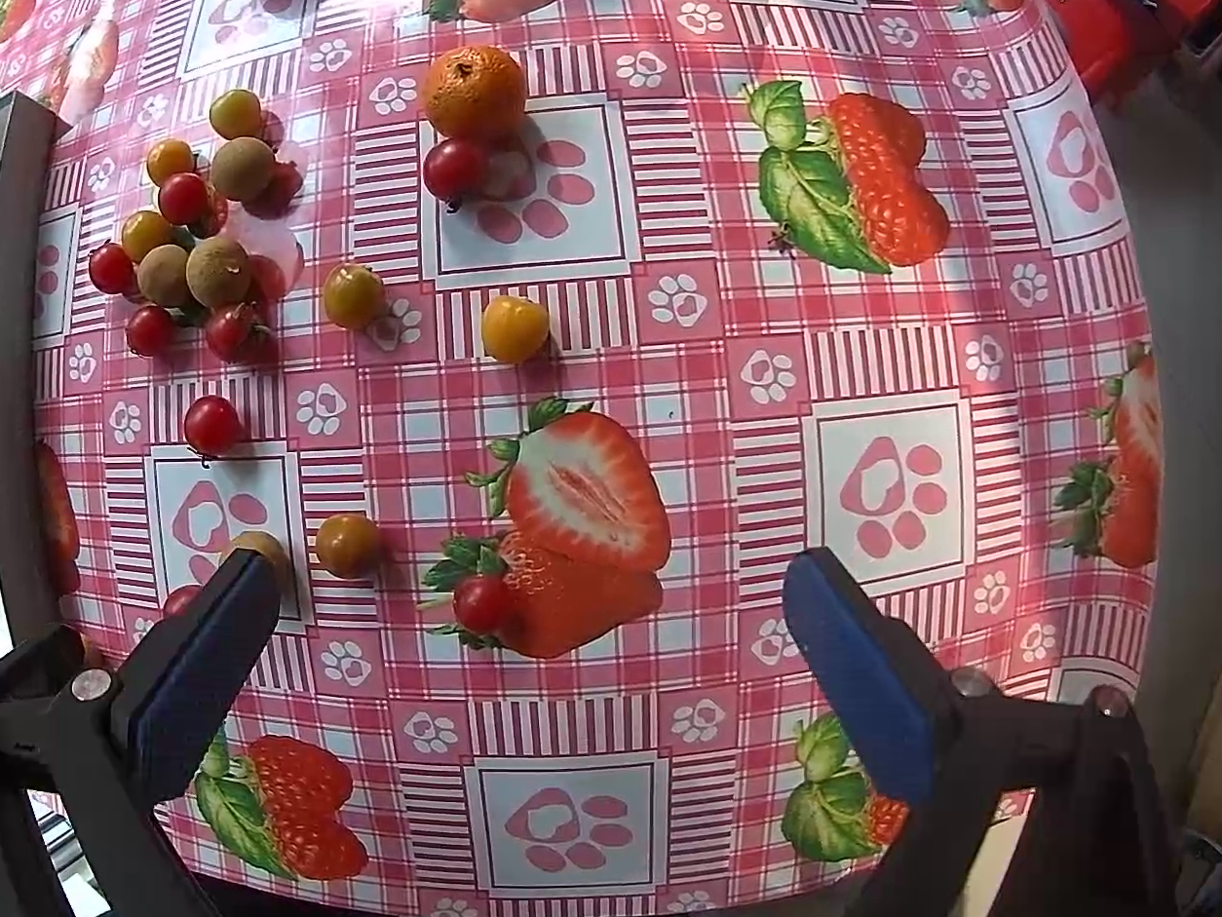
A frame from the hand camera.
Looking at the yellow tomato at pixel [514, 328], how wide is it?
Around 0.8 in.
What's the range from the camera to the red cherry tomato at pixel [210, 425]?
Around 7.5 in.
